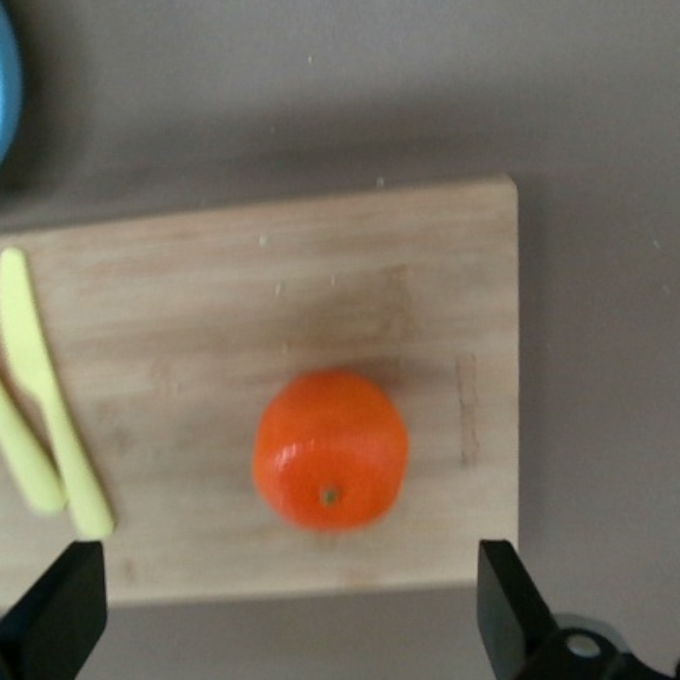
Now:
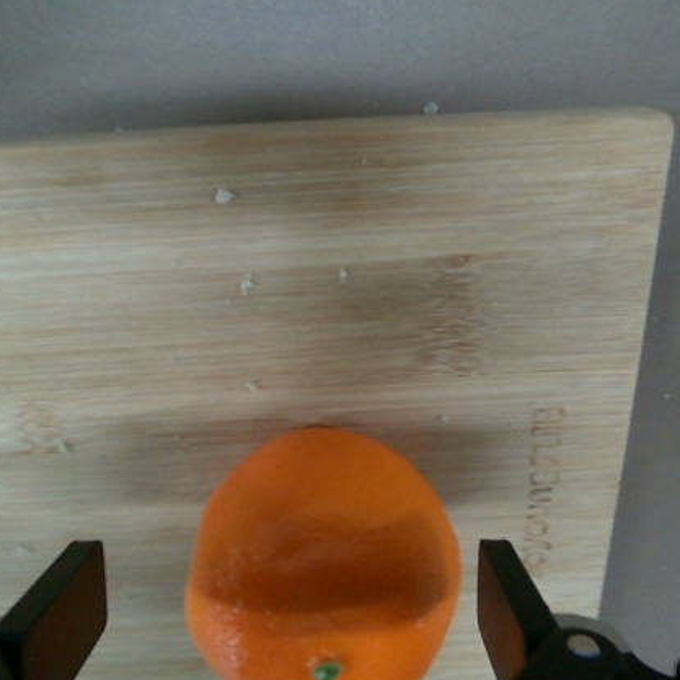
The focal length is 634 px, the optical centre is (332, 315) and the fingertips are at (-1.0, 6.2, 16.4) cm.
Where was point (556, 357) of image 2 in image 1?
[465, 323]
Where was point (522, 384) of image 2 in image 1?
[446, 340]
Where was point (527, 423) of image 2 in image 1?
[452, 364]
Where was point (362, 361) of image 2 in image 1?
[348, 329]
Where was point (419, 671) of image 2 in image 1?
[385, 499]
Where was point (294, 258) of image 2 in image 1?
[305, 272]
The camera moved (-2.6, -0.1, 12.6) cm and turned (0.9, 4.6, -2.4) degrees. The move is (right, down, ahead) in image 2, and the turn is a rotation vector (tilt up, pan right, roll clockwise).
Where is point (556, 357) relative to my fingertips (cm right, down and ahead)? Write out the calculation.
Match in image 1: (465, 323)
Lens distortion: small
Corrected for the turn = (465, 323) rotated by (-0.9, -4.6, 2.4) degrees = (412, 337)
Parallax in x = 412 - 556 = -144 px
Pixels from centre = 412 - 332 = 80 px
Depth = (focal length · move right - pixels from centre · move ahead) / parallax = (634 · (-2.6) - 80 · 12.6) / (-144) = (-1648.4 - 1008) / (-144) = -2656.4 / (-144) = 18.4 cm
Right of the camera = (x - centre x) · depth / focal length = (556 - 332) · 18.4 / 634 = 6.5 cm
Down from the camera = (y - centre y) · depth / focal length = (357 - 315) · 18.4 / 634 = 1.2 cm
From the fingertips = (right, down, depth) - fingertips = (6.5, 1.2, 18.4) - (-1.0, 6.2, 16.4) = (7.5, -5.0, 2.0) cm
If I closed now, would that point be between the fingertips? no
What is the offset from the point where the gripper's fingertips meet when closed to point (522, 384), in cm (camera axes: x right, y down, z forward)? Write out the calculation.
Match in image 1: (446, 340)
Lens distortion: small
Corrected for the turn = (446, 340) rotated by (-0.9, -4.6, 2.4) degrees = (393, 353)
Parallax in x = 393 - 522 = -129 px
Pixels from centre = 393 - 332 = 61 px
Depth = (focal length · move right - pixels from centre · move ahead) / parallax = (634 · (-2.6) - 61 · 12.6) / (-129) = (-1648.4 - 768.6) / (-129) = -2417 / (-129) = 18.7 cm
Right of the camera = (x - centre x) · depth / focal length = (522 - 332) · 18.7 / 634 = 5.6 cm
Down from the camera = (y - centre y) · depth / focal length = (384 - 315) · 18.7 / 634 = 2.0 cm
From the fingertips = (right, down, depth) - fingertips = (5.6, 2.0, 18.7) - (-1.0, 6.2, 16.4) = (6.6, -4.2, 2.3) cm
If I closed now, would that point be between the fingertips? no
